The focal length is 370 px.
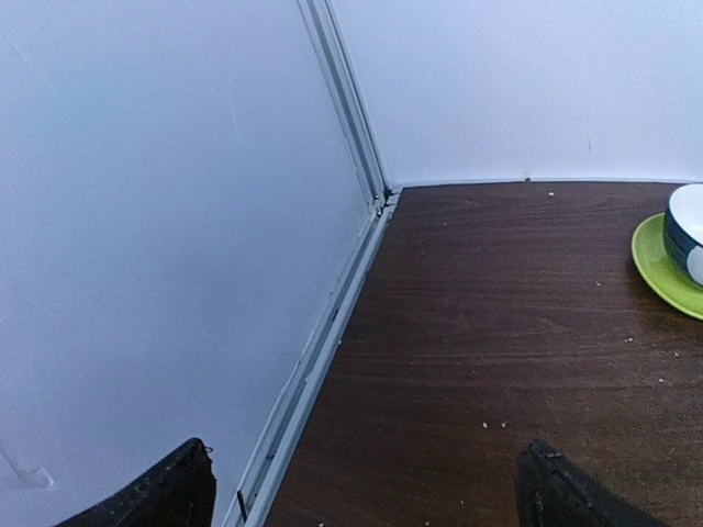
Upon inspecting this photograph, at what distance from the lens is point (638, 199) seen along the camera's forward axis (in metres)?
0.36

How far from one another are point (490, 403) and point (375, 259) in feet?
0.70

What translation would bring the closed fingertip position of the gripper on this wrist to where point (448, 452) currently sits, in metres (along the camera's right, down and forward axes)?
(0.059, 0.070, 0.137)

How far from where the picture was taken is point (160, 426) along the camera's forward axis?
0.699ft

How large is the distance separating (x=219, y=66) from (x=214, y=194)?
114mm

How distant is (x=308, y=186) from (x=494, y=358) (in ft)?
0.86

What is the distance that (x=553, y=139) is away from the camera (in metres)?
0.42

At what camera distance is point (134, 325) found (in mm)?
204

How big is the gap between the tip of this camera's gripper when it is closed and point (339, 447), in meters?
0.18

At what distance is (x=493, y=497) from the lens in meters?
0.20

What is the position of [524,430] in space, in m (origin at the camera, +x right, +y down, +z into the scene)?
(0.113, 0.108, 0.224)

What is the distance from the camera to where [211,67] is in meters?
0.26

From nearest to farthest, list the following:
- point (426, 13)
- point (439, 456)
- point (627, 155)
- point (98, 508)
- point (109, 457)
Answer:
point (98, 508), point (109, 457), point (439, 456), point (426, 13), point (627, 155)

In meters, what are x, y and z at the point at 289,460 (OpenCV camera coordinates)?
(-0.055, 0.143, 0.258)

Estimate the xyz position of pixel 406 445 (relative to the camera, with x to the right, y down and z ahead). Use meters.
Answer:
(0.033, 0.122, 0.245)

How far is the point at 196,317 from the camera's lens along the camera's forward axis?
0.25m

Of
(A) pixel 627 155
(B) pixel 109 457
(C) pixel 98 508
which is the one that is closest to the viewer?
(C) pixel 98 508

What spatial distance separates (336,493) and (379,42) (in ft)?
1.59

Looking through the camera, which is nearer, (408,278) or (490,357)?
(490,357)

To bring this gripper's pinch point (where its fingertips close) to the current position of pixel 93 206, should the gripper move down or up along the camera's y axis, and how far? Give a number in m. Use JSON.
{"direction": "up", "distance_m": 0.093}

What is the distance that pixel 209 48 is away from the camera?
0.25 meters

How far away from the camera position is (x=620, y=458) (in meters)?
0.18

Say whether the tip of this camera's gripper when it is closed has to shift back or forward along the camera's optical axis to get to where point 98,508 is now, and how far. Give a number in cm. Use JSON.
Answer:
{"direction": "back", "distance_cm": 4.1}

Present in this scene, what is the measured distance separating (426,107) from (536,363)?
353 millimetres

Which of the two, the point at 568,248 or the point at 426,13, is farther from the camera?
the point at 426,13

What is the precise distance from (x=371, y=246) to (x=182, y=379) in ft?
0.88

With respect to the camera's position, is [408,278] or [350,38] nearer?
[408,278]
